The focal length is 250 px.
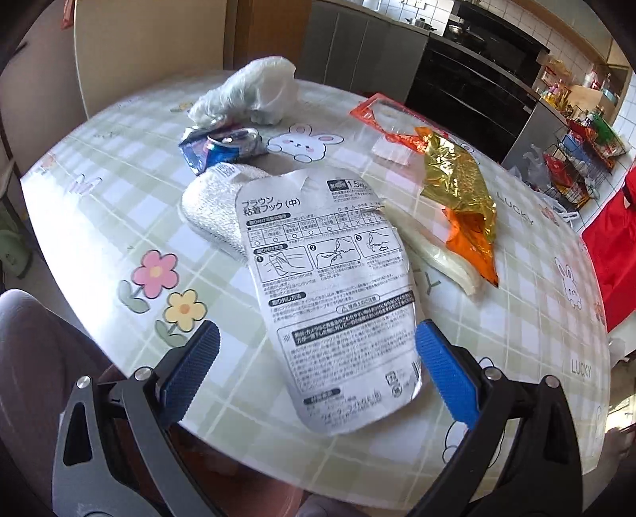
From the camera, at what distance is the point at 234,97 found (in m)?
0.25

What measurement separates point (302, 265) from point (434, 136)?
213 mm

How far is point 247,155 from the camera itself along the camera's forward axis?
219 millimetres

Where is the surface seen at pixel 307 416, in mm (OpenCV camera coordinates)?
(-6, 82, 105)

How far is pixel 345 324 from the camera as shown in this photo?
0.13m

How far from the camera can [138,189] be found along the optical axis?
198mm

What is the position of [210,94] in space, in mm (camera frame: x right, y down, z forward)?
(-147, -219, 258)

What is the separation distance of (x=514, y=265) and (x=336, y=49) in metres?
1.44

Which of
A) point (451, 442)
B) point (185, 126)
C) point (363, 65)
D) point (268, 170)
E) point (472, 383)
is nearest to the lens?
point (472, 383)

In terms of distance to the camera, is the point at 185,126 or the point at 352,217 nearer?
the point at 352,217

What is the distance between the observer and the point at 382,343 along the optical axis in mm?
130

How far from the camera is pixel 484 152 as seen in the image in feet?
4.92

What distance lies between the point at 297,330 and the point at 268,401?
49mm

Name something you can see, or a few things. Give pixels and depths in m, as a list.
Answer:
- plastic bag (254, 93): 0.247 m
- package card (333, 278): 0.147 m
- foil wrapper (460, 186): 0.213 m

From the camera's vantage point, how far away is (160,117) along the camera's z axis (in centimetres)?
29.1

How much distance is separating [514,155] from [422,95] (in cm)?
85.6

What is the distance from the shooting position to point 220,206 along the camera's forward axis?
6.73 inches

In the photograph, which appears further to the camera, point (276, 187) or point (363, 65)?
point (363, 65)
